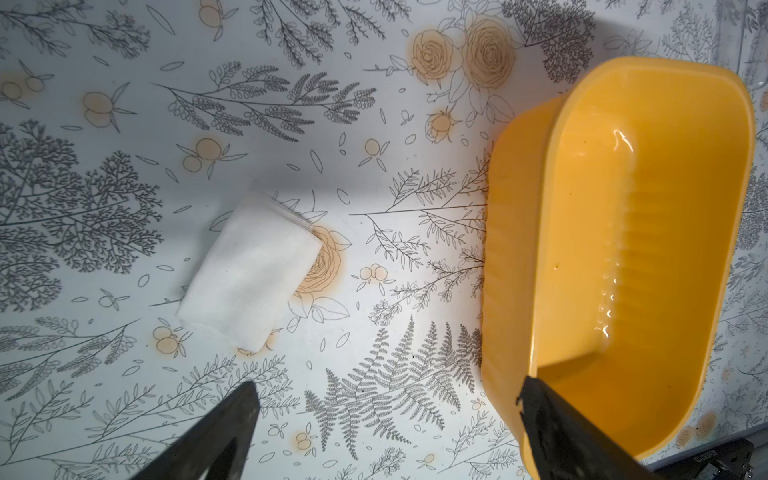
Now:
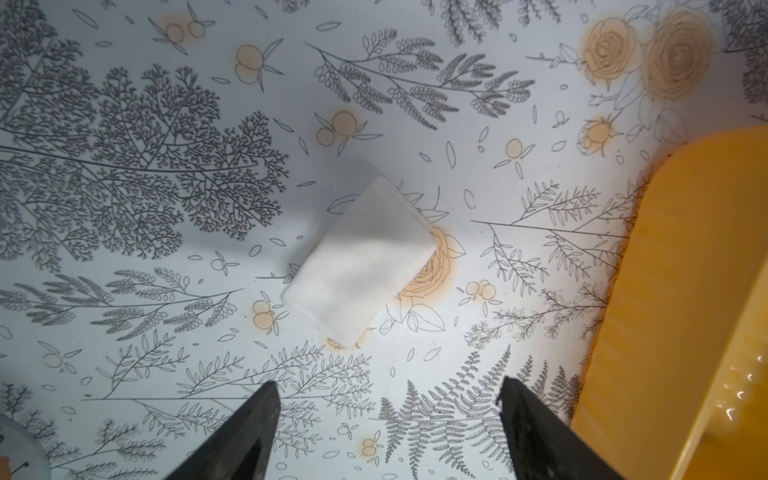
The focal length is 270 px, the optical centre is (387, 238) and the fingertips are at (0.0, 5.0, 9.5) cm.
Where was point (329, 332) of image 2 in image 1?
[234, 341]
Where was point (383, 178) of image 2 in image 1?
[256, 192]
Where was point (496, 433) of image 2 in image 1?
[420, 397]
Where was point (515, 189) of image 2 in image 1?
[382, 181]
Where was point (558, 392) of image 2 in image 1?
[465, 347]
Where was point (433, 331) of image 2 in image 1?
[339, 319]
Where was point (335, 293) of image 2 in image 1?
[231, 304]
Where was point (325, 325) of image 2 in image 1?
[228, 336]
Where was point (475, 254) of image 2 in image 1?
[361, 242]
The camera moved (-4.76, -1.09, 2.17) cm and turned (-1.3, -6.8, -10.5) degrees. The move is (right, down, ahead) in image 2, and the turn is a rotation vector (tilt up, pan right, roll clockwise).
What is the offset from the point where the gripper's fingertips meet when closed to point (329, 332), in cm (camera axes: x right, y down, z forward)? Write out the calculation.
Match in image 1: (234, 341)
Lens distortion: small
Corrected for the turn = (234, 341) rotated by (1.3, 6.8, 10.5) degrees = (260, 303)
Shift in x = 260 - 329 = -69 px
Pixels from centre = 260 - 387 = -127 px
Depth = (focal length · move right - pixels from centre · move ahead) / shift = (270 · (-4.76) - (-127) · 2.17) / (-69) = (-1285.2 - (-275.59)) / (-69) = -1009.61 / (-69) = 14.6 cm
Right of the camera ≈ -3.2 cm
Down from the camera ≈ 4.7 cm
Offset = (right, down, depth) - fingertips = (-3.2, 4.7, 14.6) - (0.0, 5.0, 9.5) = (-3.2, -0.3, 5.1) cm
Between the fingers? no
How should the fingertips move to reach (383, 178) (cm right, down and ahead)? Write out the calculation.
Match in image 1: (256, 192)
Lens distortion: small
Corrected for the turn = (256, 192) rotated by (1.3, 6.8, 10.5) degrees = (303, 169)
Shift in x = 303 - 383 = -80 px
Pixels from centre = 303 - 387 = -84 px
Depth = (focal length · move right - pixels from centre · move ahead) / shift = (270 · (-4.76) - (-84) · 2.17) / (-80) = (-1285.2 - (-182.28)) / (-80) = -1102.92 / (-80) = 13.8 cm
Right of the camera ≈ -0.2 cm
Down from the camera ≈ -2.9 cm
Offset = (right, down, depth) - fingertips = (-0.2, -2.9, 13.8) - (0.0, 5.0, 9.5) = (-0.2, -7.9, 4.3) cm
Between the fingers? no
